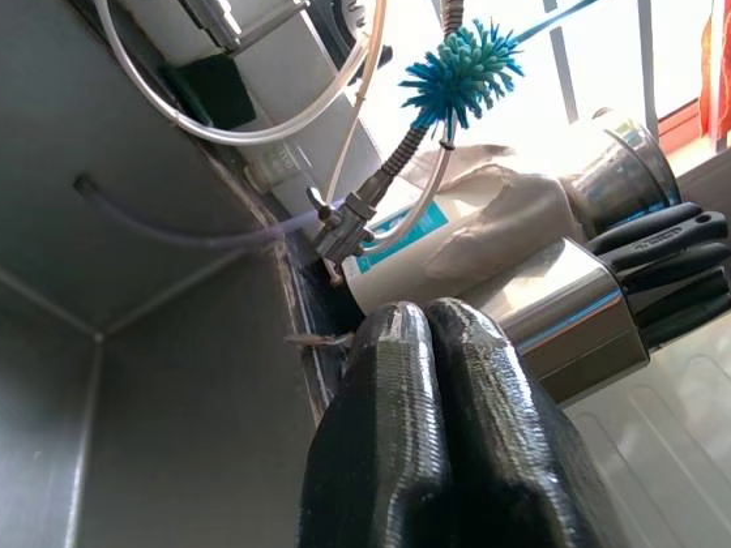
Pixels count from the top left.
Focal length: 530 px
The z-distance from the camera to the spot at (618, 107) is 61.1 centimeters.
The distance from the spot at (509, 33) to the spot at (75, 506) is 49.8 centimeters.
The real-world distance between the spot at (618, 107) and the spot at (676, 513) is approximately 48.5 centimeters.
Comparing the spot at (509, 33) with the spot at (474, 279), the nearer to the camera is the spot at (509, 33).
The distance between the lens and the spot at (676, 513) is 58.3 centimeters.
